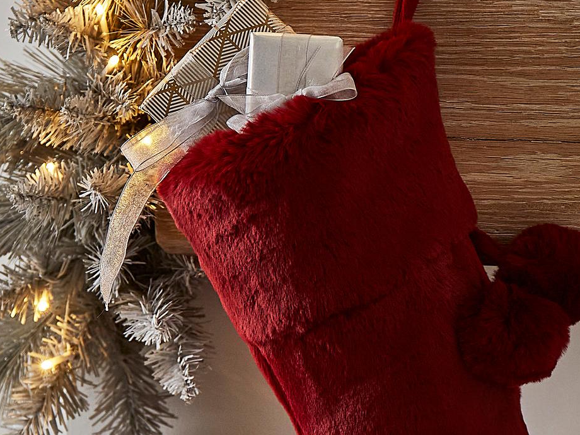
To grasp the silver organza ribbon near (178, 144), the gripper must open about 2.1 centimetres.
The distance separating the striped gift box near (211, 60) and the silver organza ribbon near (178, 144) is roughly 5.5 centimetres.
Looking through the camera, the striped gift box near (211, 60) is about 93.0 centimetres away.
